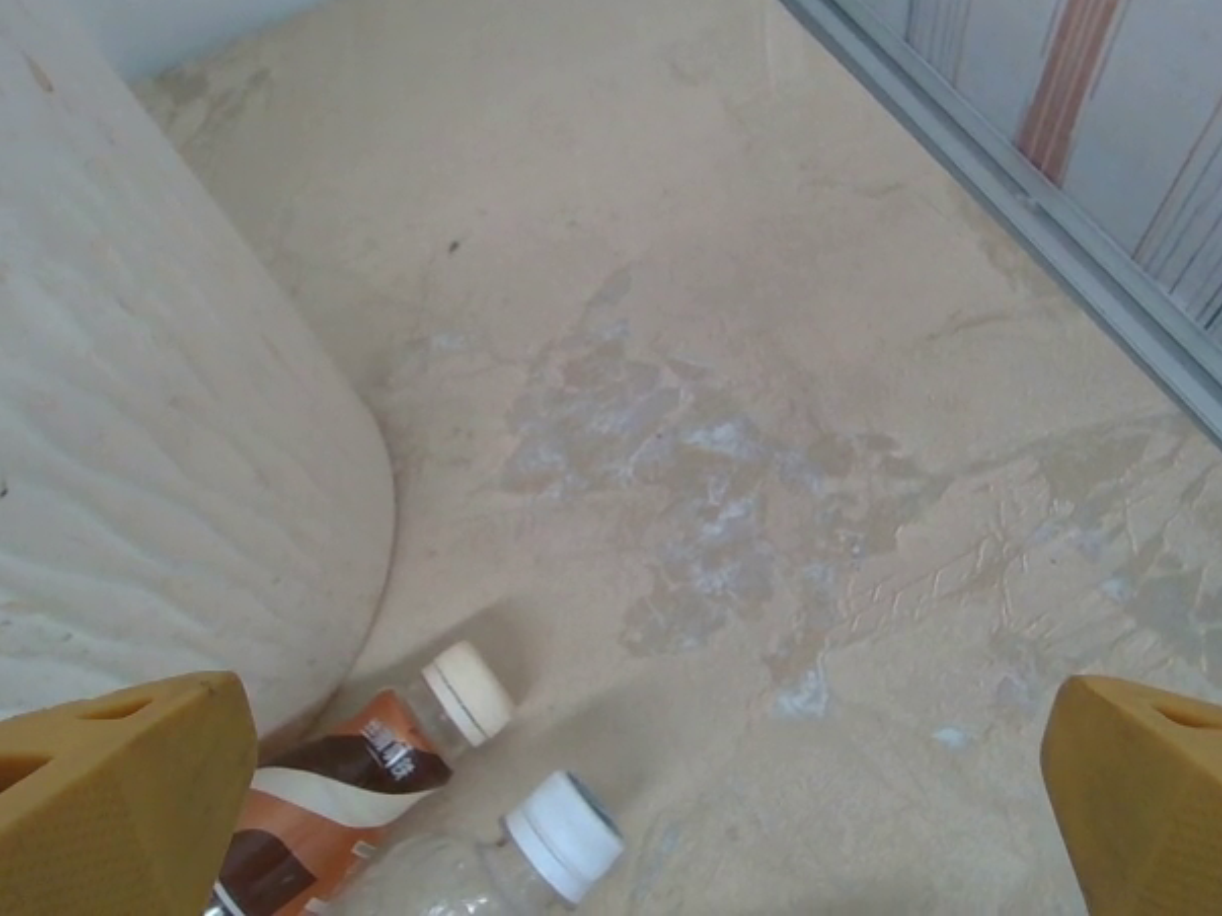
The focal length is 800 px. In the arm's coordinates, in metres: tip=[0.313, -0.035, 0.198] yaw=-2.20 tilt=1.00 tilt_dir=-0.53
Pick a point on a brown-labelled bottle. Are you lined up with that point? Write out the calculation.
Brown-labelled bottle: at (353, 785)
Spot straight below the gripper: (744, 821)
Gap right in the image ≈ -0.113 m
Gap up in the image ≈ 0.008 m
Image right, in the arm's axes = (cos(yaw), sin(yaw)) = (cos(-2.20), sin(-2.20)) = (-0.589, -0.808)
Image up, in the arm's axes = (-sin(yaw), cos(yaw)) = (0.808, -0.589)
Move = gap right · image right + gap up · image up = -0.113 · (-0.589, -0.808) + 0.008 · (0.808, -0.589) = (0.073, 0.087) m
Goal = tip + move = (0.313, -0.035) + (0.073, 0.087) = (0.386, 0.052) m
Distance to move = √(0.073² + 0.087²) = 0.114 m
Lined up (within 0.02 m)? 0.114 ≥ 0.02, so no
